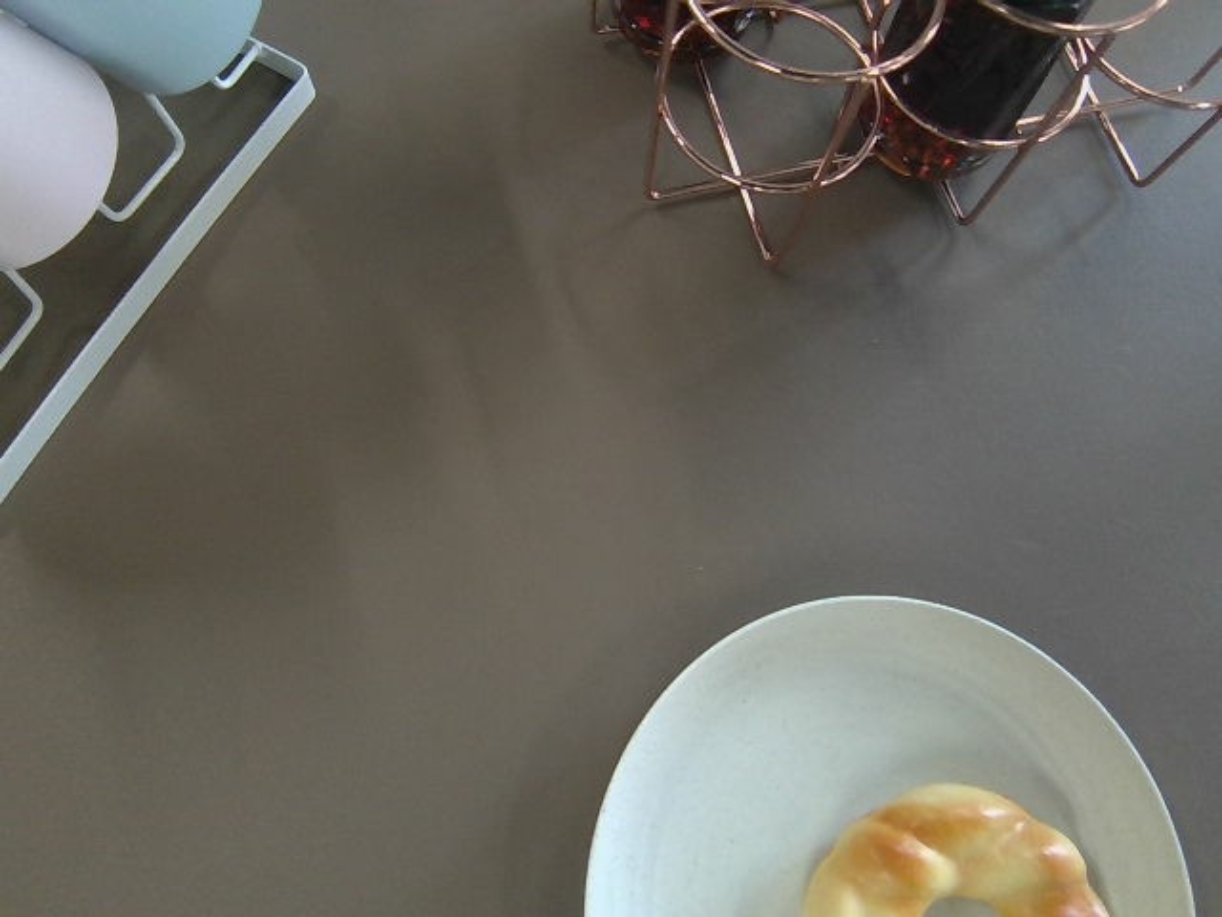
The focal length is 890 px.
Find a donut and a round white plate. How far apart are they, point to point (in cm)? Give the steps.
Donut: at (940, 841), depth ~ 28.9 cm
Round white plate: at (837, 705), depth ~ 32.4 cm
Offset in the image plane ~ 4.3 cm
Depth offset = 32.4 - 28.9 = 3.5 cm
Total distance = sqrt(offset in the image plane**2 + depth offset**2) = sqrt(4.3**2 + 3.5**2) = 5.5 cm
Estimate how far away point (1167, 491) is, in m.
0.360
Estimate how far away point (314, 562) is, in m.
0.330
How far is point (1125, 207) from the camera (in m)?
0.401
